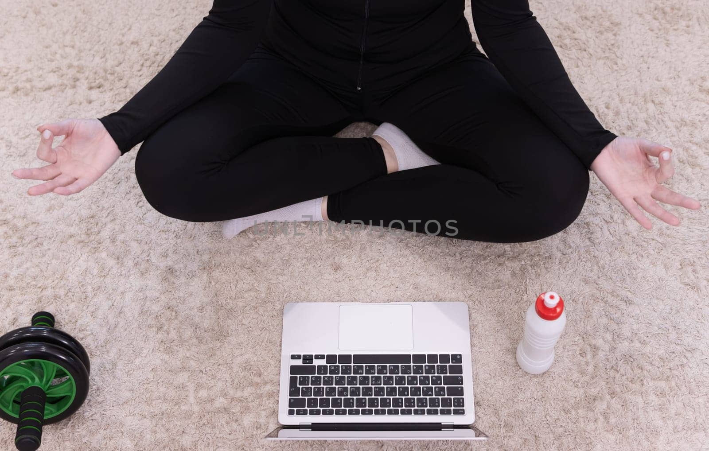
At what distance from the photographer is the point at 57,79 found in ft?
4.50

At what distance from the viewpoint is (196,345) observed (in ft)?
3.67

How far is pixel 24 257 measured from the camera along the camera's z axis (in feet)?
3.92

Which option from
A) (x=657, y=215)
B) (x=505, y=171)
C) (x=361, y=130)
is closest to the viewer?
(x=657, y=215)

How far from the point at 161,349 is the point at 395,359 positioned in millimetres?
444

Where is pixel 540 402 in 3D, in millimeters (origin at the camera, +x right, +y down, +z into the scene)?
(333, 317, 1051)

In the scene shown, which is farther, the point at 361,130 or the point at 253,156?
the point at 361,130

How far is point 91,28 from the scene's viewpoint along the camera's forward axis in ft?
4.69

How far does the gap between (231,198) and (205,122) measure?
5.4 inches

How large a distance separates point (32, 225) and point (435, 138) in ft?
2.77

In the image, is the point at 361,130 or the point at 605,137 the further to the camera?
the point at 361,130

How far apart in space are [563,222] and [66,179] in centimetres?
83

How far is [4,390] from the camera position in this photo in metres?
0.97

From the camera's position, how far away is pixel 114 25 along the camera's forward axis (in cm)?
143

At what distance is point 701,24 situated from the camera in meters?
1.38

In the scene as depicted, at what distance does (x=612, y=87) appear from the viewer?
1.32 meters

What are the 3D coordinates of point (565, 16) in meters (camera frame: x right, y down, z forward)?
(0.50, -0.50, 1.40)

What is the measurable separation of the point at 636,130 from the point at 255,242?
2.79ft

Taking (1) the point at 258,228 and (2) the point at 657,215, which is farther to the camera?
(1) the point at 258,228

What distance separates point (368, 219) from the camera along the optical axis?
3.75 ft

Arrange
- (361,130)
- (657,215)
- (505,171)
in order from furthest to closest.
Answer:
1. (361,130)
2. (505,171)
3. (657,215)

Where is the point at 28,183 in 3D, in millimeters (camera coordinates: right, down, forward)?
(-701, -91, 1264)

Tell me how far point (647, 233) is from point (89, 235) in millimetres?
1131
